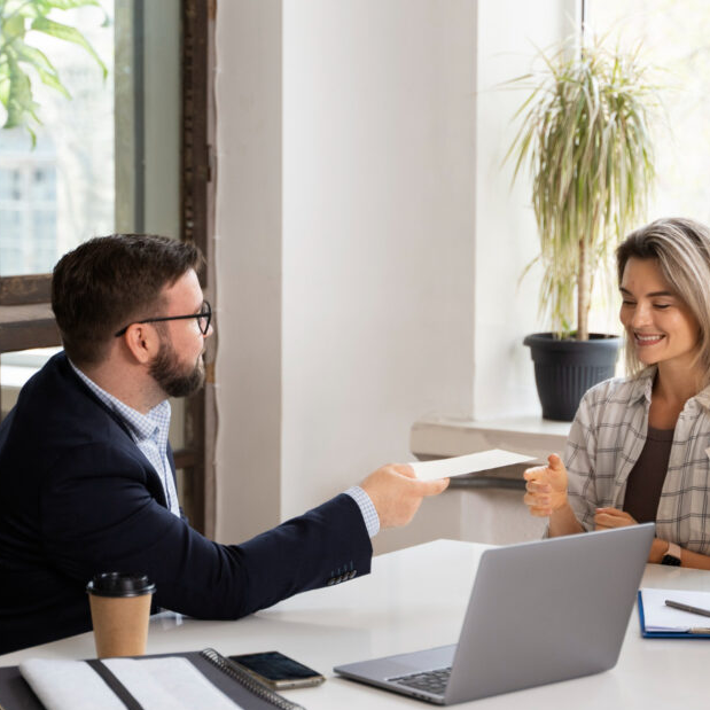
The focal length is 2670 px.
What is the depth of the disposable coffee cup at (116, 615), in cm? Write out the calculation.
Edges: (118, 572), (118, 657)
Real size across the line of sight ≈ 11.3 cm
Size in the image = 657 - 572 = 85 px
Distance from the camera = focal length · real size / size in the image = 2670 · 11.3 / 85 = 355.0 cm
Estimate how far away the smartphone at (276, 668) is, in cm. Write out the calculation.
Edges: (228, 656), (324, 681)
Real size across the line of sight ≈ 13.2 cm
Size in the image = √((324 - 228)² + (681 - 656)²) = 99 px
Distance from the camera = focal length · real size / size in the image = 2670 · 13.2 / 99 = 356.0 cm
